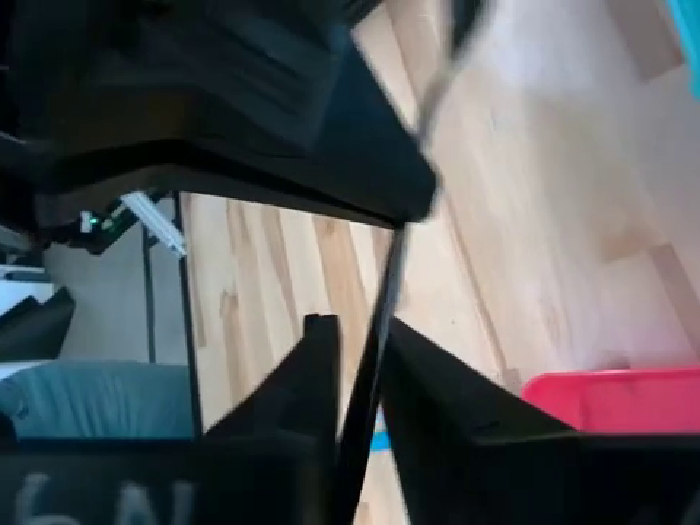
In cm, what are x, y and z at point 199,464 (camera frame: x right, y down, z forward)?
(-1.1, 1.5, 3.4)

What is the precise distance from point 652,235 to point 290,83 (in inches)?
10.84

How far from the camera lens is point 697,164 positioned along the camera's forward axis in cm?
27.1

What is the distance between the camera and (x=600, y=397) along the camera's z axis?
0.943 ft

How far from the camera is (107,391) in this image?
69.7 cm

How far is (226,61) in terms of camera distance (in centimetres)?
6.8

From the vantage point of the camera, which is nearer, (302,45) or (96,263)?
(302,45)

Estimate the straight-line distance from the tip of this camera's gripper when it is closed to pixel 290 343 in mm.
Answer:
369

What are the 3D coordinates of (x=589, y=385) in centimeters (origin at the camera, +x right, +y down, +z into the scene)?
(14.1, 7.3, 28.9)

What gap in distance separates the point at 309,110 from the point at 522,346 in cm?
28.4

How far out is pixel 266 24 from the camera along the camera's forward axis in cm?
7.3

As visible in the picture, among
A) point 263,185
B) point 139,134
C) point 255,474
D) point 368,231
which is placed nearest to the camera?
point 255,474

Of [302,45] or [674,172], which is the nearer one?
[302,45]

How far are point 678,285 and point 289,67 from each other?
27.6 cm

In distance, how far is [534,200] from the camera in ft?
1.08

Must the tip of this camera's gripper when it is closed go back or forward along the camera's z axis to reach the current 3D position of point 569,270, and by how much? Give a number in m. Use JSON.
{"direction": "forward", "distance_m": 0.198}

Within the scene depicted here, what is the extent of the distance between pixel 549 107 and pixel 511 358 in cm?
17.1

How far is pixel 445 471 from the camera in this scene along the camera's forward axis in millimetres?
69

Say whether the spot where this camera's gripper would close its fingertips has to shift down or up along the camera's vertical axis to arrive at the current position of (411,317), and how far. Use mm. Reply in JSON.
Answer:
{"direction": "down", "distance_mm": 26}

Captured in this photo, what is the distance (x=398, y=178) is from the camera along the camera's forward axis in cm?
9.4

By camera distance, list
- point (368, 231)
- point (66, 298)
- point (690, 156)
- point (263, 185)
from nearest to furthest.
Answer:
point (263, 185) → point (690, 156) → point (368, 231) → point (66, 298)

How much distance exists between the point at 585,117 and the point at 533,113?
35 millimetres

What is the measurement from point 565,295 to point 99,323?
3.10 m

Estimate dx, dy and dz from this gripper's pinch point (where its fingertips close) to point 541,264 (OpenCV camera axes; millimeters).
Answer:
(122, -16, 210)

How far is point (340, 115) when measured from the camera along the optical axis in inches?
3.28

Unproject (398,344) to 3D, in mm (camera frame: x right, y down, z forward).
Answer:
(9, 16, 93)

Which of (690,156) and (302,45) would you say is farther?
(690,156)
